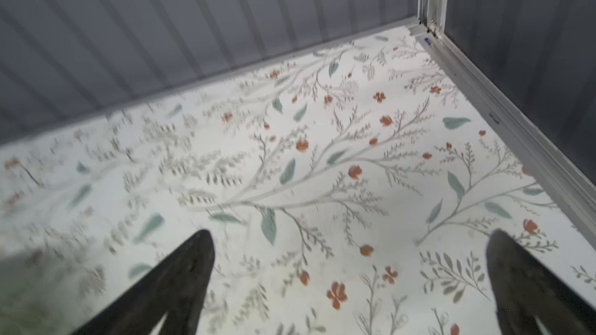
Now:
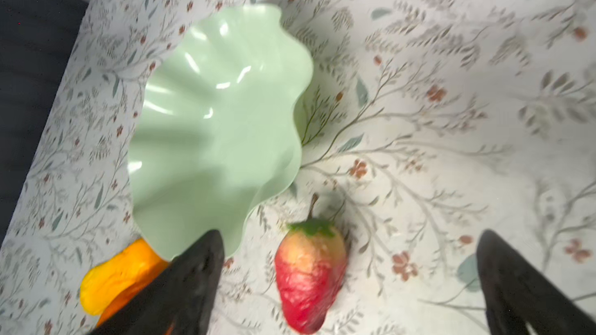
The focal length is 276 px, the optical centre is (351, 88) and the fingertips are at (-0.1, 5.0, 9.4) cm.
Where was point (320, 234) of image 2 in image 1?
out of view
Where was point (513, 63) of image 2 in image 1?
[255, 319]
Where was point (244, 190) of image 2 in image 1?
out of view
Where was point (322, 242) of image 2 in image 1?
out of view
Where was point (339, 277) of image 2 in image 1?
out of view
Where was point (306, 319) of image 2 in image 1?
out of view
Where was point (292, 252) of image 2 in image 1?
out of view
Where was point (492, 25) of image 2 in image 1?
[241, 276]
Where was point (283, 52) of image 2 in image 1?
out of view
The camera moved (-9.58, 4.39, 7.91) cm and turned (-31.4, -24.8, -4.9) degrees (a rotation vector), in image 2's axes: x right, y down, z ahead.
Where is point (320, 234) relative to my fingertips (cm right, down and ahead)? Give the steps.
Match in image 1: out of view, so can't triangulate
Estimated depth ≈ 19.6 cm
Right of the camera ≈ -2.2 cm
Down from the camera ≈ 9.7 cm
Offset = (right, down, depth) − fingertips = (-2.2, 9.7, 19.6) − (-0.1, 5.0, 9.4) = (-2.1, 4.7, 10.2) cm
Between the fingers? no
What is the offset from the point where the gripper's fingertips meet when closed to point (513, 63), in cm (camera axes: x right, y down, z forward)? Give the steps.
Match in image 1: (255, 319)
Lens distortion: small
Without the rotation = (255, 319) rotated by (31.4, 24.8, 4.9) degrees = (379, 121)
Disparity in x = 379 − 513 = -134 px
Pixels from centre = 379 − 351 = 28 px
Depth = (focal length × move right − pixels from centre × move ahead) ÷ disparity = (276 × (-9.58) − 28 × 7.91) ÷ (-134) = (-2644.08 − 221.48) ÷ (-134) = -2865.56 ÷ (-134) = 21.4 cm
Right of the camera = (x − centre x) × depth ÷ focal length = (513 − 351) × 21.4 ÷ 276 = 12.6 cm
Down from the camera = (y − centre y) × depth ÷ focal length = (63 − 88) × 21.4 ÷ 276 = -1.9 cm
Offset = (right, down, depth) − fingertips = (12.6, -1.9, 21.4) − (-0.1, 5.0, 9.4) = (12.7, -6.9, 12.0) cm
Between the fingers? no
